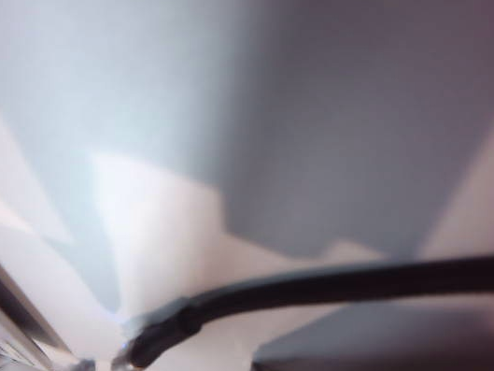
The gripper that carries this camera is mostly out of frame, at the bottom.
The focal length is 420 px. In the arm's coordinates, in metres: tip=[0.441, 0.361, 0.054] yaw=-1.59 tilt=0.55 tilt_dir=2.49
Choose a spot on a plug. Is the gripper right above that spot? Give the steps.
Plug: pixel (127, 359)
Going straight down, the gripper lands at: (172, 361)
Gap right in the image ~ -0.011 m
Gap up in the image ~ -0.002 m
Image right, in the arm's axes = (cos(yaw), sin(yaw)) = (cos(-1.59), sin(-1.59)) = (-0.019, -1.000)
Image up, in the arm's axes = (-sin(yaw), cos(yaw)) = (1.000, -0.019)
Move = gap right * image right + gap up * image up = -0.011 * (-0.019, -1.000) + (-0.002) * (1.000, -0.019) = (-0.002, 0.011) m
Goal = tip + move = (0.441, 0.361) + (-0.002, 0.011) = (0.439, 0.372) m
Distance to move = sqrt((-0.002)**2 + 0.011**2) = 0.011 m
Lined up (within 0.02 m)? 0.011 < 0.02, so yes
